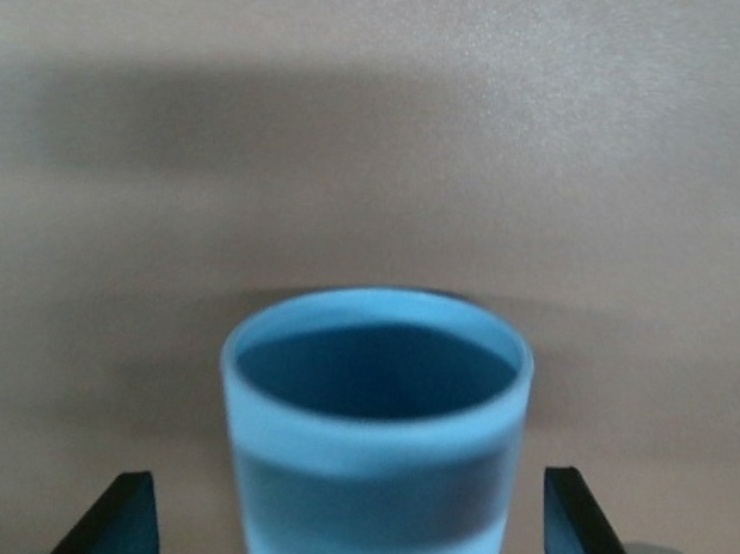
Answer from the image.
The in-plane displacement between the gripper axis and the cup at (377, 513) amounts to 0.7 cm to the right and 0.5 cm down.
